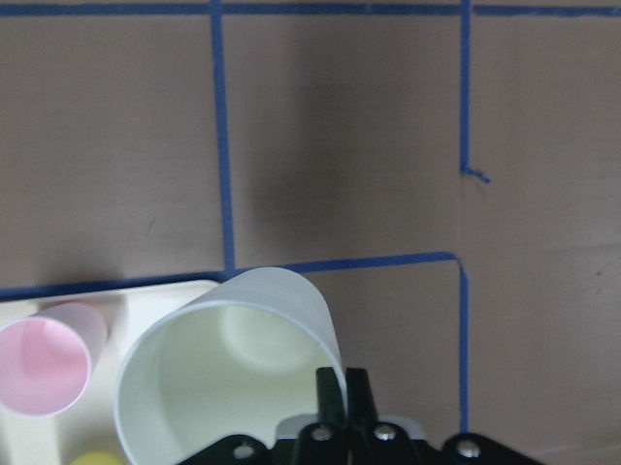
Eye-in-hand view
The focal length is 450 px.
Q1. Find the distance between pixel 596,211 and the camera. Answer in mm.
A1. Depth: 488 mm.

Q2. Find the distance between pixel 571,166 and the camera. Answer in mm.
A2. Depth: 477 mm.

Q3. Find the distance between pixel 131,351 and the camera. Answer in mm.
A3. Depth: 170 mm.

Q4. Find the distance between pixel 142,328 and the camera. Answer in mm.
A4. Depth: 424 mm.

Q5. Find the distance between pixel 259,58 and the camera. Answer in mm.
A5. Depth: 416 mm.

Q6. Find the distance between pixel 118,397 and the camera. Answer in mm.
A6. Depth: 168 mm.

Q7. Where along the depth axis is pixel 342,313, counting from the camera? Answer in mm.
A7. Roughly 456 mm.

